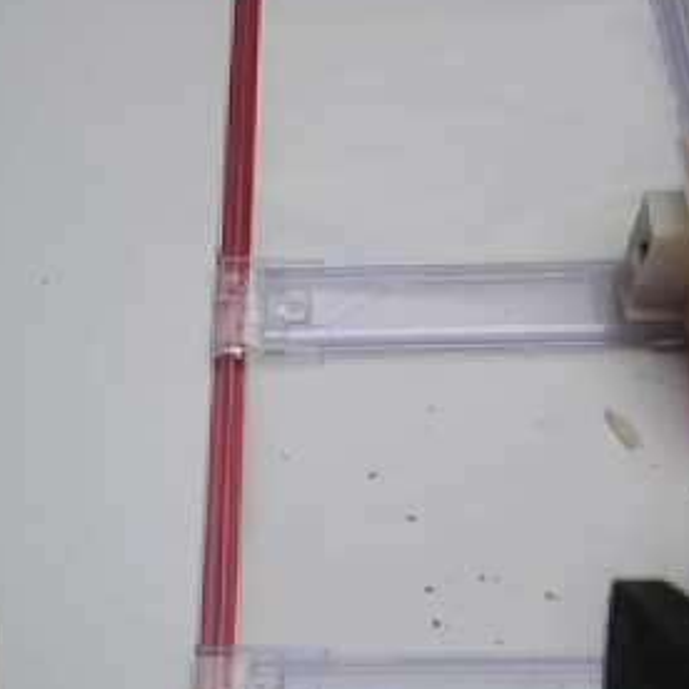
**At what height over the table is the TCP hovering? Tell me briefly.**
The fingertips are 209 millimeters off the table.

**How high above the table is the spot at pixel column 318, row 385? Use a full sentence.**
Relative to the table, the height of the spot at pixel column 318, row 385 is 0 millimeters.

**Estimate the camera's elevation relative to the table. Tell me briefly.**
The lens's height over the table is 326 millimeters.

